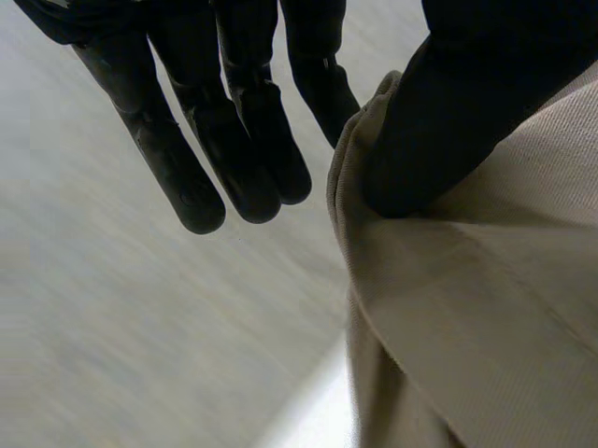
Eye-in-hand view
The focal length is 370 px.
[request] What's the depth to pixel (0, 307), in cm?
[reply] 42
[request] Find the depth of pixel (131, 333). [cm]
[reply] 46
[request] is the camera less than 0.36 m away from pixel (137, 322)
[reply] nope
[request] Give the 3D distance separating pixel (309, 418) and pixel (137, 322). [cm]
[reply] 25
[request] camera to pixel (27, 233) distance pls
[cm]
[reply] 44
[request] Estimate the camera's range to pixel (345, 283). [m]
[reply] 0.55
